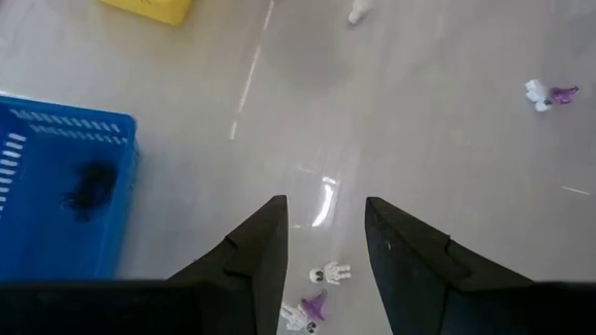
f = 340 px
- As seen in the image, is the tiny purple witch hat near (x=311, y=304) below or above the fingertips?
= below
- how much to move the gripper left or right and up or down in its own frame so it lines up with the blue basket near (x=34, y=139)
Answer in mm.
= 227 to the left, 27 down
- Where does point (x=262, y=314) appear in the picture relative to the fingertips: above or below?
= below
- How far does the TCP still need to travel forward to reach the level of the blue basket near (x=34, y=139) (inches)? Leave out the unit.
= 6.4
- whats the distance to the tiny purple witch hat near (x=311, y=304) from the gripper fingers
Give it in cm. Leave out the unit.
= 19.9
